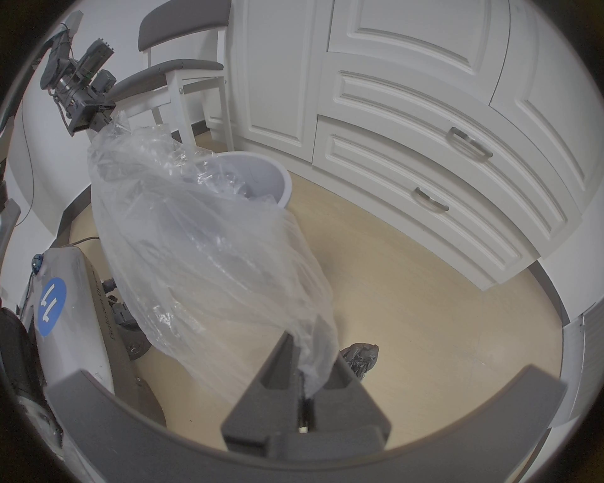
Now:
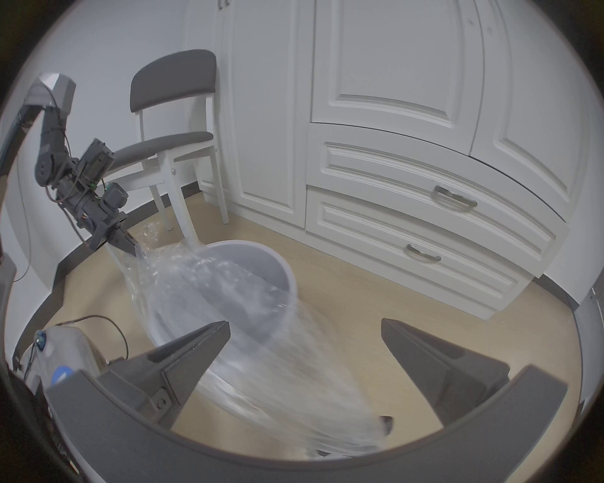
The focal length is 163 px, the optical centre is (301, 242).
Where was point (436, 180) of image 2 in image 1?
[452, 122]
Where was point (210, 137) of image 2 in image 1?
[221, 67]
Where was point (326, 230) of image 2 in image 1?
[333, 165]
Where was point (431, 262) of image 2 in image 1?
[438, 211]
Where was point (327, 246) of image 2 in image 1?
[333, 183]
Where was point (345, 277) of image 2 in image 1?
[348, 216]
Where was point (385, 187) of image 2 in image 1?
[399, 121]
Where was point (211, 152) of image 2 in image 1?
[220, 84]
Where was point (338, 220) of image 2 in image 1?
[347, 155]
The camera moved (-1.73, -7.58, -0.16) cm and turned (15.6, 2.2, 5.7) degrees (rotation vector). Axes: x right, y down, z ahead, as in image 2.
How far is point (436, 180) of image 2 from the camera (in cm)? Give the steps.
Same point in image 1: (452, 122)
Lens distortion: too large to triangulate
Depth by eye ≈ 28.9 cm
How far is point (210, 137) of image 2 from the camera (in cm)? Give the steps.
Same point in image 1: (221, 67)
Lens distortion: too large to triangulate
Depth by eye ≈ 47.5 cm
